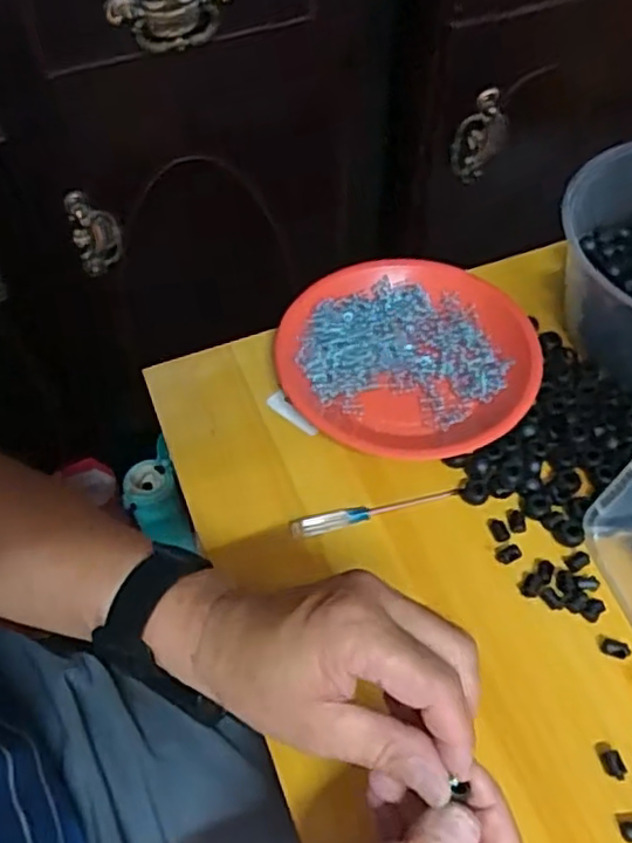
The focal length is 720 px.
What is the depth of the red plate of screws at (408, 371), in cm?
57.0
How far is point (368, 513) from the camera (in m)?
0.496
